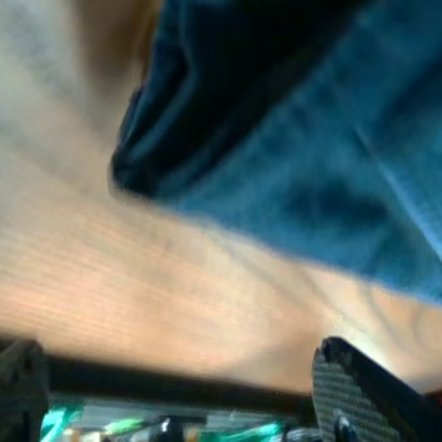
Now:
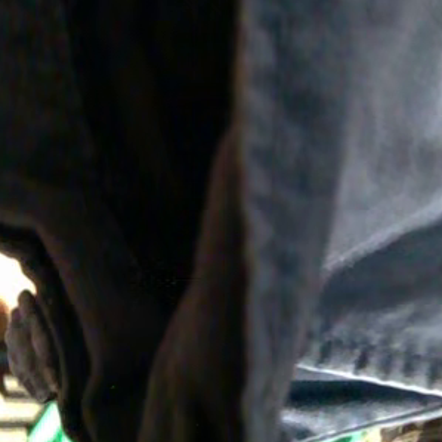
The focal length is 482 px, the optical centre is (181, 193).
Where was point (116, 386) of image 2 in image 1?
on the gripper
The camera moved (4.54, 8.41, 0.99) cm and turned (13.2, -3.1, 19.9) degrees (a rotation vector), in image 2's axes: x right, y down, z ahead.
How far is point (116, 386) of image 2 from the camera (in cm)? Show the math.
Same point in image 1: it moves with the camera, so can't triangulate
Estimated depth ≈ 7.4 cm
